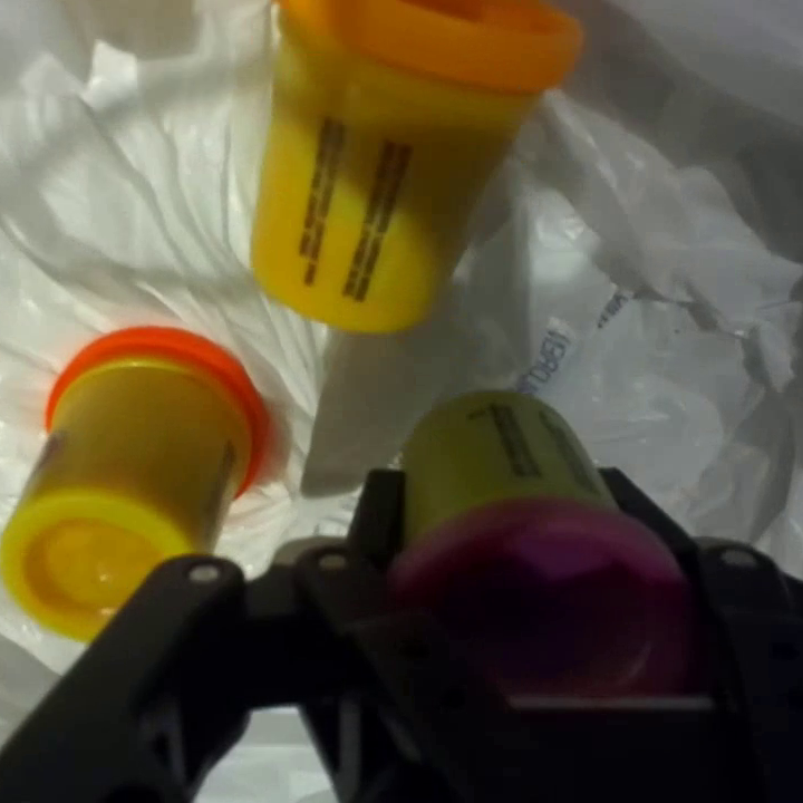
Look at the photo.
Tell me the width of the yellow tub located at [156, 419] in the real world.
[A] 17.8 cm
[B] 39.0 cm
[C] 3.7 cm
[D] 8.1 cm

[C]

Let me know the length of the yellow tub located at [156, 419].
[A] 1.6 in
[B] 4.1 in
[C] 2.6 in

[C]

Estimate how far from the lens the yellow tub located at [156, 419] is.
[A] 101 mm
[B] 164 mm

[B]

